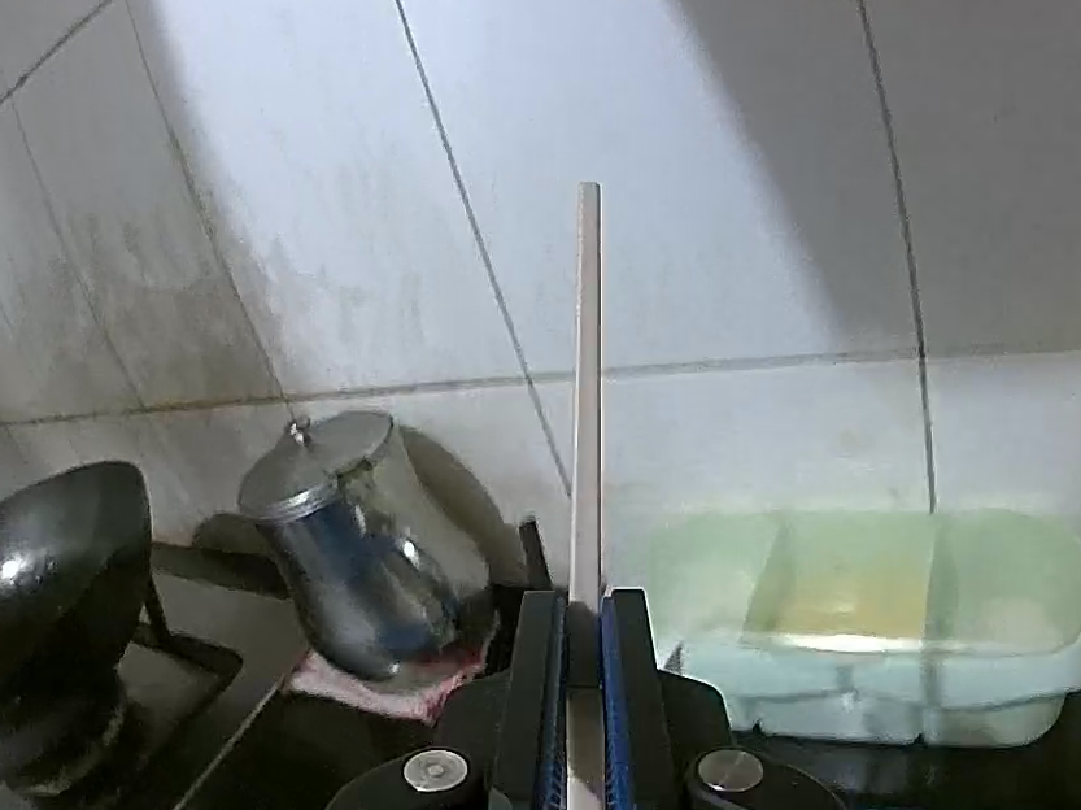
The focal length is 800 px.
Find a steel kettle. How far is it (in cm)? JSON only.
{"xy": [388, 582], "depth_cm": 40.2}
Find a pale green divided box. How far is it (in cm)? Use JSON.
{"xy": [871, 628], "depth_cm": 30.8}
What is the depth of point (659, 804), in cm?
7.3
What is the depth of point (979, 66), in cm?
25.2
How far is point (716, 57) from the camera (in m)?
0.292
